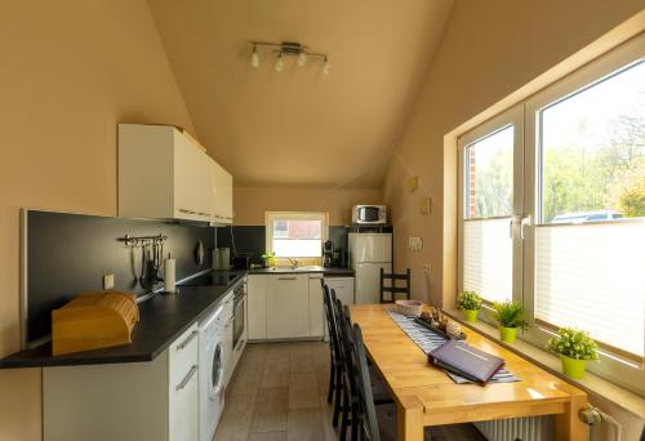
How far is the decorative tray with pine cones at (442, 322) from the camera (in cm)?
183.1
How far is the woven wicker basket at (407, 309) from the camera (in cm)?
221.7
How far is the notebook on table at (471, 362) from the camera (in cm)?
135.6
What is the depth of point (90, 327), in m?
1.184
